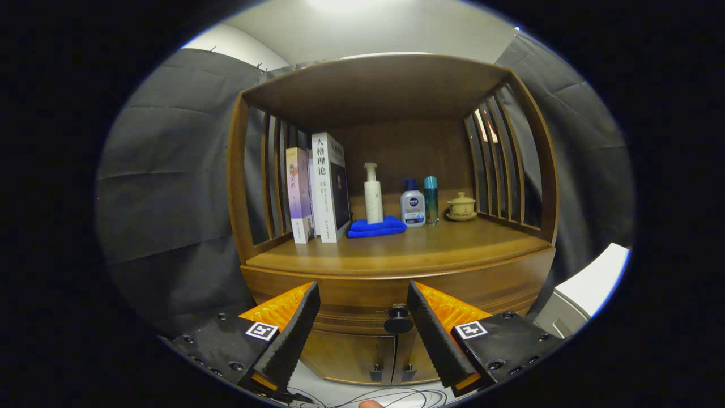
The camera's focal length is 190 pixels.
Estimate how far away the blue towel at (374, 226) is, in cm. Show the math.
Real size ≈ 12.6 cm
Opposite edges: (349, 229), (404, 223)
Size in the image = √((404 - 349)² + (229 - 223)²) = 55 px
Distance = focal length × real size / size in the image = 190 × 12.6 / 55 = 43.5 cm
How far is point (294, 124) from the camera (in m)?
0.470
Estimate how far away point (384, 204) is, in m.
0.570
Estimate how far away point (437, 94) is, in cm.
34.8
